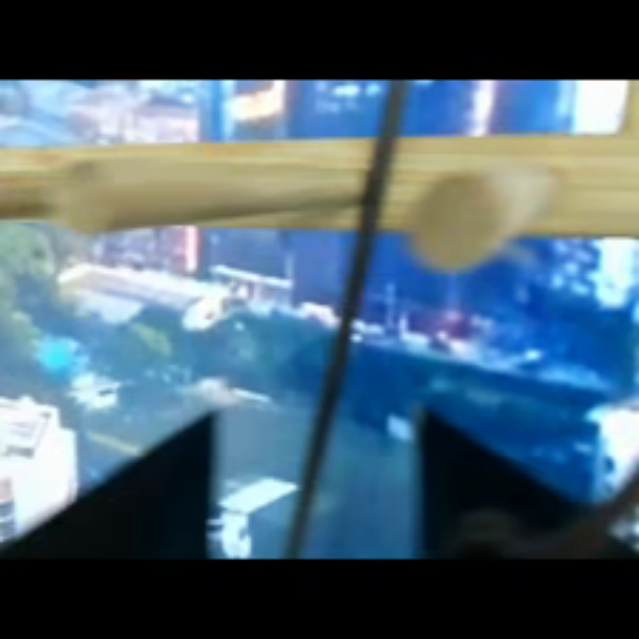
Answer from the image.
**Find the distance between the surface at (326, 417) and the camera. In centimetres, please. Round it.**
Its depth is about 17 centimetres.

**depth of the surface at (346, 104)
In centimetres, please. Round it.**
Its depth is about 15 centimetres.

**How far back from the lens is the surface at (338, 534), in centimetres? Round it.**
Maybe 18 centimetres.

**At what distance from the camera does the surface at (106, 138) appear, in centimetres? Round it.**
That's 18 centimetres.

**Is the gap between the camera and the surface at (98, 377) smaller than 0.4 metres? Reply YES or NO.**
YES

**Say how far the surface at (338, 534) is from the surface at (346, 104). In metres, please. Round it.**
Around 0.11 metres.

